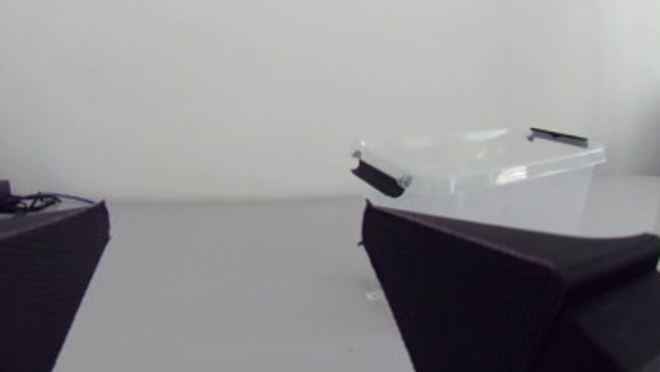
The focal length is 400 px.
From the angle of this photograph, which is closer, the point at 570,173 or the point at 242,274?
the point at 570,173

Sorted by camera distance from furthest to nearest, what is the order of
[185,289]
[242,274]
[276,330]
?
[242,274] > [185,289] > [276,330]

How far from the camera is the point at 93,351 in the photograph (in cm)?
32.7

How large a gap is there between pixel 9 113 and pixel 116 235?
0.396m

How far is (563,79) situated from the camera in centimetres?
90.8

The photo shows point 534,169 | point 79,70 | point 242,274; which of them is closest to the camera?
point 534,169

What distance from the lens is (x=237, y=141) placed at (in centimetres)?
77.1

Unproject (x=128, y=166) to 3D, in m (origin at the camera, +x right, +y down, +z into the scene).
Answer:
(-0.400, -0.030, 0.738)

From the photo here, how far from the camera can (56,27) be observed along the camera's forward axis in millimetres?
622

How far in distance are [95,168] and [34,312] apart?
785 millimetres

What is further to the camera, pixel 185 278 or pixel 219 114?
pixel 219 114

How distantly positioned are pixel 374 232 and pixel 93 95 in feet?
2.519

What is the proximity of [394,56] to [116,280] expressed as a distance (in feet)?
2.141

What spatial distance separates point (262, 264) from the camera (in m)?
0.551

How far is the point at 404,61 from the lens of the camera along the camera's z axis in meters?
0.800

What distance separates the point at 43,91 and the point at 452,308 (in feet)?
2.819

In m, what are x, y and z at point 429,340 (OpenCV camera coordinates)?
(0.023, 0.034, 0.082)

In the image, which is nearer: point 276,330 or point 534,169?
point 534,169

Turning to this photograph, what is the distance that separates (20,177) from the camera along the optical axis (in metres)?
0.689

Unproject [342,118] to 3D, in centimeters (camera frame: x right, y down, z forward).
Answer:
(2.6, -13.4, 80.5)

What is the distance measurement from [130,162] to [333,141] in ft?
1.358

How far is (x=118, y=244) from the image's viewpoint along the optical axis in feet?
1.867

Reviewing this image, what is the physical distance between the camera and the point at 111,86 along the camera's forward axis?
68.5 centimetres
